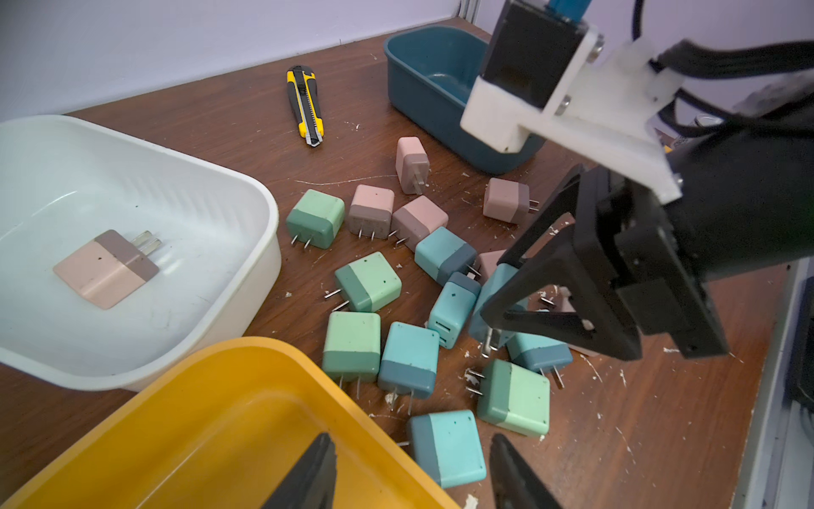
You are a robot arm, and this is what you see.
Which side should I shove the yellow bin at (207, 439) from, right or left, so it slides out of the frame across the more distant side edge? left
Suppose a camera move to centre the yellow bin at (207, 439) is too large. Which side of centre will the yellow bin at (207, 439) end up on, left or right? right
